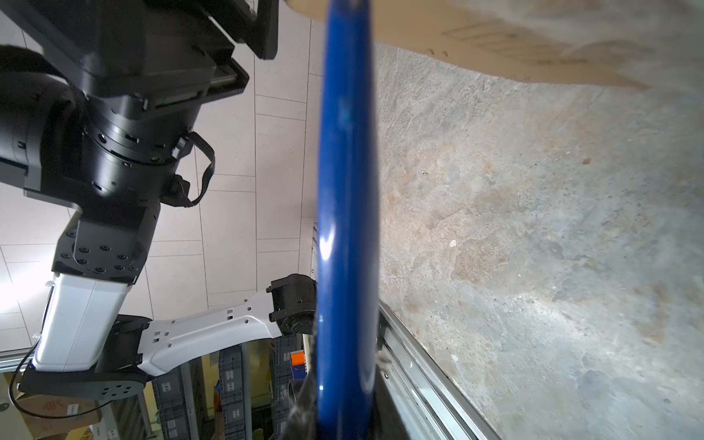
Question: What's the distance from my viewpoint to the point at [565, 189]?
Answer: The depth is 16.4 centimeters.

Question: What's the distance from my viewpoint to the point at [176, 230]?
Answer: The depth is 60.6 centimeters.

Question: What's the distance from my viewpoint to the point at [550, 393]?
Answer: The depth is 17.5 centimeters.

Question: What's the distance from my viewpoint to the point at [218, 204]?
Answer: The depth is 61.9 centimeters.

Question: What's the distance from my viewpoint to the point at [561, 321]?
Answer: The depth is 16.8 centimeters.

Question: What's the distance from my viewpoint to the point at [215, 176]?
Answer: The depth is 59.5 centimeters.

